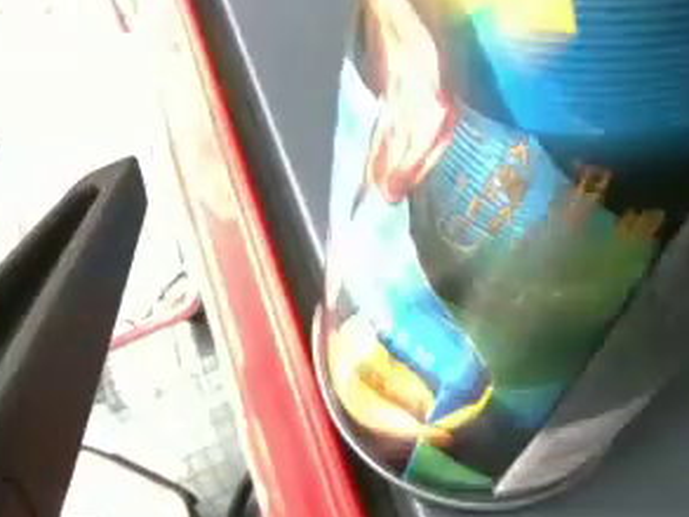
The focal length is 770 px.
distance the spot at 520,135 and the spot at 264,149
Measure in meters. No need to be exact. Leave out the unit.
0.16
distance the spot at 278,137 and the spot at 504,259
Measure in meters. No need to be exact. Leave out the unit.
0.15
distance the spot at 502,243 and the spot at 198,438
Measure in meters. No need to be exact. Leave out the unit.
1.05
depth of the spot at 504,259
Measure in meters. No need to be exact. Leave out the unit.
0.09
